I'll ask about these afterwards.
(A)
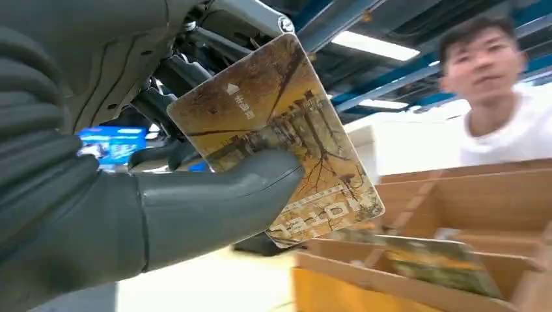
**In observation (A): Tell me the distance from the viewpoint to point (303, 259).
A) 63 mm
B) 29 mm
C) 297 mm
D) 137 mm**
C)

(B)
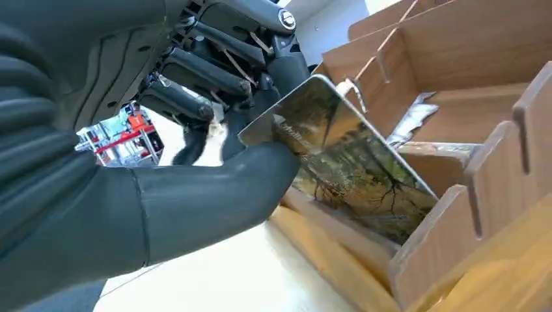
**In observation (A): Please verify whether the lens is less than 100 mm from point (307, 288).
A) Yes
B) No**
B)

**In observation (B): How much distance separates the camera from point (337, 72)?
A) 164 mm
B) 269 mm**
B)

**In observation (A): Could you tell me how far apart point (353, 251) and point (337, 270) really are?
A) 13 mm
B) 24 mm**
B)

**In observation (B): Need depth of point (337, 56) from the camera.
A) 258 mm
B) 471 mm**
A)

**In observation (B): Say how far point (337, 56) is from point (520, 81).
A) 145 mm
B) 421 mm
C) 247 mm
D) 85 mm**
A)

